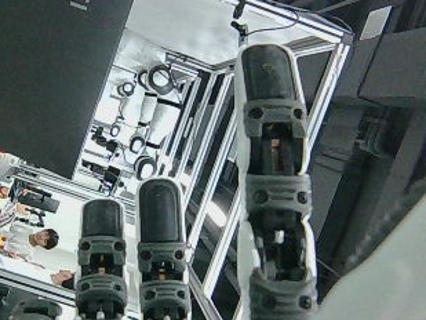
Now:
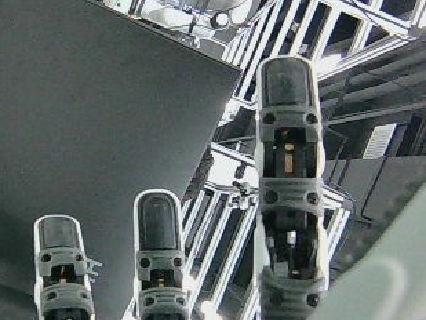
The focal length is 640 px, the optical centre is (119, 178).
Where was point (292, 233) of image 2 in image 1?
moved
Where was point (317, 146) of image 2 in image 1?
moved
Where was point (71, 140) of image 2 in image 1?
out of view
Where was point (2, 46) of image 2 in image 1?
out of view
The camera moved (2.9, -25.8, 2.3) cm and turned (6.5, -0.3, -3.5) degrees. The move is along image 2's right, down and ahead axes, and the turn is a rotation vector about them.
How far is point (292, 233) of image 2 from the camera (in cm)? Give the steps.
Match in image 1: it moved, so can't triangulate
Depth by eye ≈ 17.5 cm
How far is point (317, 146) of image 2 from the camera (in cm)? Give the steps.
Match in image 1: it moved, so can't triangulate
Depth by eye ≈ 17.9 cm
